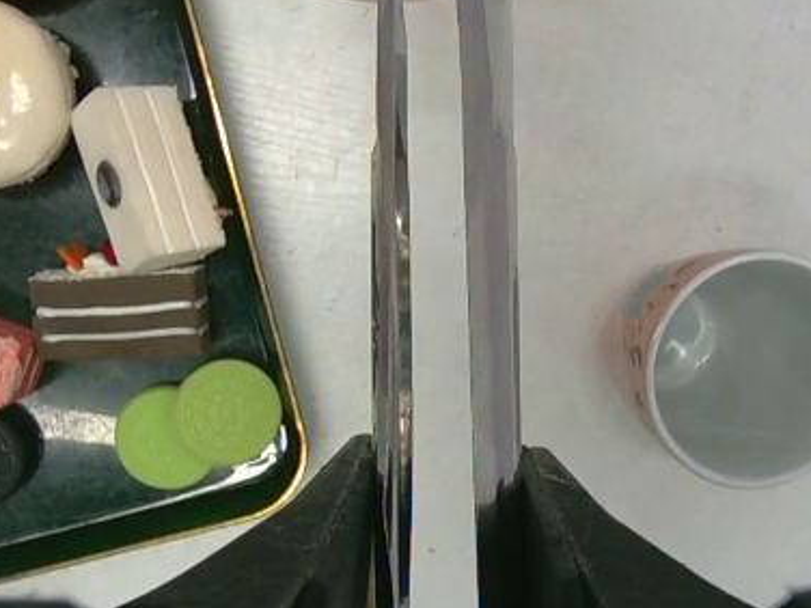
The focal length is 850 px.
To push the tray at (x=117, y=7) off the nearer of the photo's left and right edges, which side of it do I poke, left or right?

right

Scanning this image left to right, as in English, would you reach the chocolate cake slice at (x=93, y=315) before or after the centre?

before

